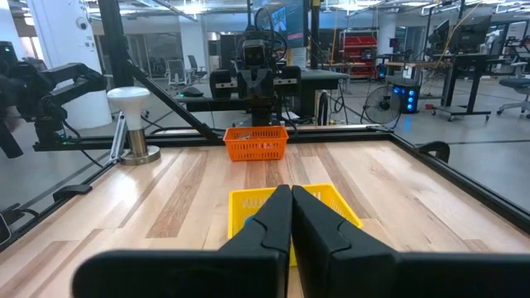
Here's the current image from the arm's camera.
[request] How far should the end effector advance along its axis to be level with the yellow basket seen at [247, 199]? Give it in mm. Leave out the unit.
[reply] 245
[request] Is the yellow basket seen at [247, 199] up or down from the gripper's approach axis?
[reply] down
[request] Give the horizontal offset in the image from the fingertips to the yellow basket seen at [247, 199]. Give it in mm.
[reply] left 37
